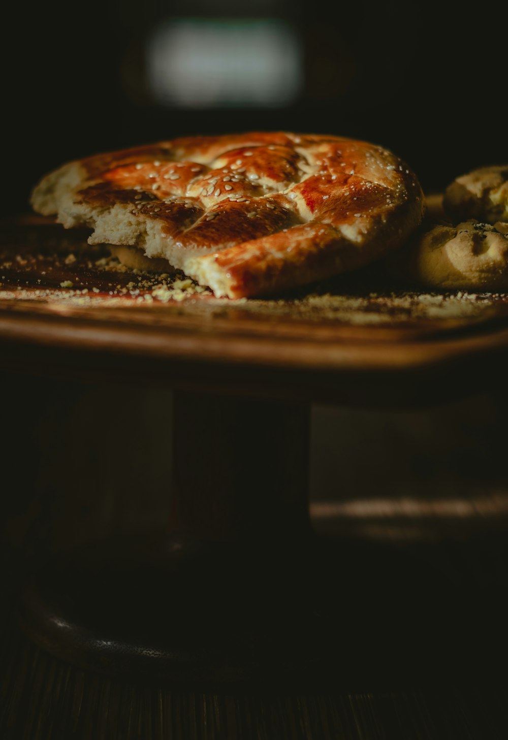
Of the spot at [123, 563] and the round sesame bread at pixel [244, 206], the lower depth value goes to the round sesame bread at pixel [244, 206].
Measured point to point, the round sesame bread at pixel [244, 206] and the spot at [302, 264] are 5 cm apart.
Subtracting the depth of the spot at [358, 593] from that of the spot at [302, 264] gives -9 cm.
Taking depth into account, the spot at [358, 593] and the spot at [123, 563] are 15 cm apart.
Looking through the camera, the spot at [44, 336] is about 55 cm away.
